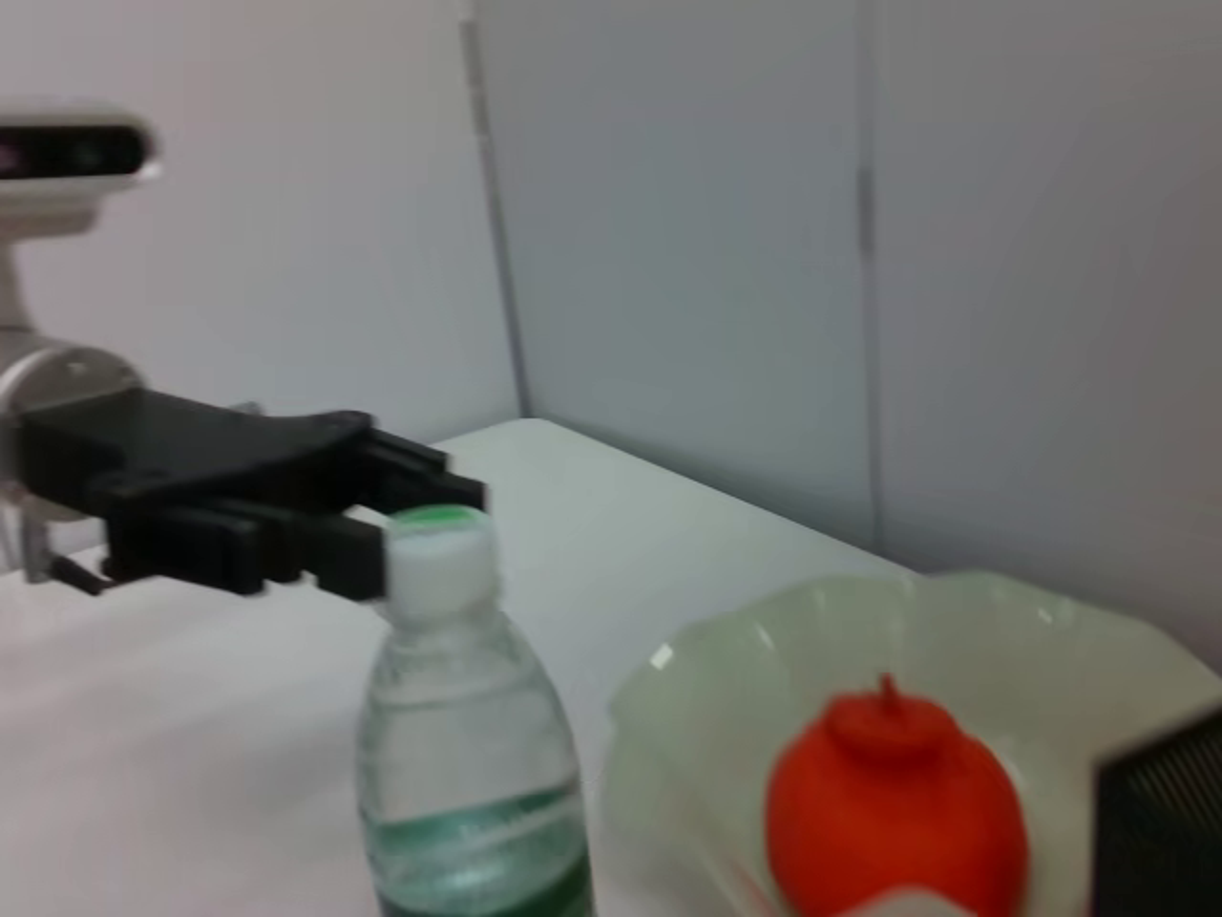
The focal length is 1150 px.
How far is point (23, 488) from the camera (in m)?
0.360
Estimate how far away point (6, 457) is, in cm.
36.0
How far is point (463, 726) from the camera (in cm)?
28.8
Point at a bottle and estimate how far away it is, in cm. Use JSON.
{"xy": [468, 784], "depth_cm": 28.6}
